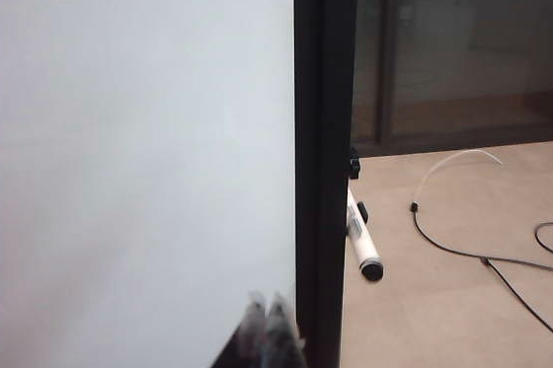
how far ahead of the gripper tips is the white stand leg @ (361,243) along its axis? ~0.174 meters
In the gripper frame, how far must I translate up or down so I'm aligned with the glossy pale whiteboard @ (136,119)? down: 0.063 meters
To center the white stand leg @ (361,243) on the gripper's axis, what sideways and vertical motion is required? right: 0.043 meters, down: 0.152 meters
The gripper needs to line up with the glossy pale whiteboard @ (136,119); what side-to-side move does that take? left: 0.108 meters
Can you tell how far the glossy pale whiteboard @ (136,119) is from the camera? ~0.295 meters
